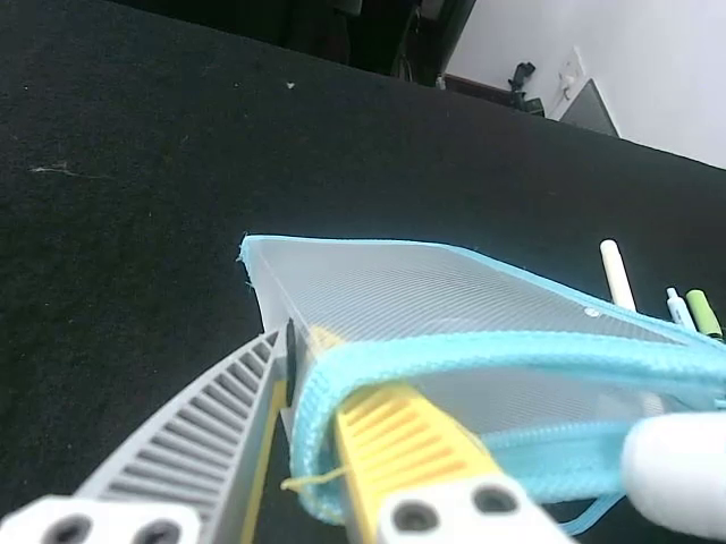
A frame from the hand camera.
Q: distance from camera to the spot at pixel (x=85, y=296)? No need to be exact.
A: The depth is 28 centimeters.
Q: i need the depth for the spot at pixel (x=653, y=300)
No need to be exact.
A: 38 centimeters.
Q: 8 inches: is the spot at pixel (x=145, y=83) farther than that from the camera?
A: yes
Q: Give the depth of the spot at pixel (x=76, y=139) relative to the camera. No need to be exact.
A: About 35 centimeters.
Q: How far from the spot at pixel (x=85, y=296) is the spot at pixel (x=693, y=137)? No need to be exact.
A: 94 centimeters
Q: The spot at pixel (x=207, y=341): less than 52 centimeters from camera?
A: yes
